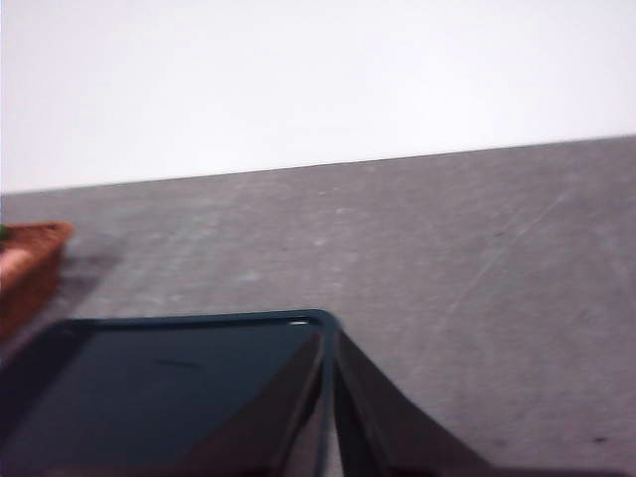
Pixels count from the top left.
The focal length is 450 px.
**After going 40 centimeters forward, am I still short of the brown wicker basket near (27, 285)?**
No.

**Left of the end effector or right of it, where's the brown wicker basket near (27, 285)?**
Left, no doubt.

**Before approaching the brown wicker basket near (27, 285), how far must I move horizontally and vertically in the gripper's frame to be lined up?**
It's 27.5 centimeters to the left and 11.9 centimeters down in the gripper's frame.

